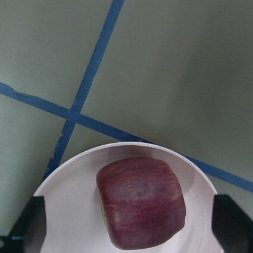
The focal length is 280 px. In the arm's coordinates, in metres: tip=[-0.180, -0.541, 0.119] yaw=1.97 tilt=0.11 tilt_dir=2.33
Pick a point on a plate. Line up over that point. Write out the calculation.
Plate: pixel (66, 233)
Where the gripper would land: (115, 171)
Offset right in the picture ~ -0.045 m
Offset up in the picture ~ -0.076 m
Picture right, in the arm's axes = (cos(yaw), sin(yaw)) = (cos(1.97), sin(1.97)) = (-0.389, 0.921)
Picture up, in the arm's axes = (-sin(yaw), cos(yaw)) = (-0.921, -0.389)
Move = offset right * picture right + offset up * picture up = -0.045 * (-0.389, 0.921) + (-0.076) * (-0.921, -0.389) = (0.088, -0.012) m
Goal = tip + move = (-0.180, -0.541) + (0.088, -0.012) = (-0.092, -0.553) m
Distance to move = sqrt(0.088**2 + (-0.012)**2) = 0.089 m
Lined up before the move (within 0.02 m)? 0.089 >= 0.02, so no
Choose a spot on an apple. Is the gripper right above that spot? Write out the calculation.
Apple: pixel (141, 202)
Where the gripper would land: (115, 171)
Offset right in the picture ~ 0.017 m
Offset up in the picture ~ -0.019 m
Picture right, in the arm's axes = (cos(yaw), sin(yaw)) = (cos(1.97), sin(1.97)) = (-0.389, 0.921)
Picture up, in the arm's axes = (-sin(yaw), cos(yaw)) = (-0.921, -0.389)
Move = offset right * picture right + offset up * picture up = 0.017 * (-0.389, 0.921) + (-0.019) * (-0.921, -0.389) = (0.011, 0.023) m
Goal = tip + move = (-0.180, -0.541) + (0.011, 0.023) = (-0.169, -0.518) m
Distance to move = sqrt(0.011**2 + 0.023**2) = 0.025 m
Lined up (within 0.02 m)? 0.025 >= 0.02, so no
